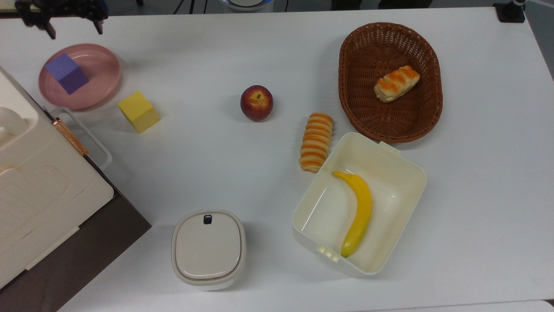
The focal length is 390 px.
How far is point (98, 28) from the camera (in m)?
0.767
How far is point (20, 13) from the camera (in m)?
0.695
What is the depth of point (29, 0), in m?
0.684
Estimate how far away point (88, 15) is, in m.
0.728
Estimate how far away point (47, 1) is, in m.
0.651
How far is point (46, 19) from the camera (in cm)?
71.5
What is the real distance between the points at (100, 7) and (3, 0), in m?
0.166
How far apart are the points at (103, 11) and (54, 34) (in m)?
0.131
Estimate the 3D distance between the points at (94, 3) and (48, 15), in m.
0.086
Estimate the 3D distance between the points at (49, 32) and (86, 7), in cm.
9.7
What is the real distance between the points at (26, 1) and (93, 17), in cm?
10.9
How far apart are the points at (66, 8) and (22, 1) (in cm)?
7.3
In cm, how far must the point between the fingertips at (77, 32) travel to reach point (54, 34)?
4.3
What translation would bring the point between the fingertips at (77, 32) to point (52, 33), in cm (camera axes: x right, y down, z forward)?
-4.0, 0.7, -1.9
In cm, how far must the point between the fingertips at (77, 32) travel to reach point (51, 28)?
4.6
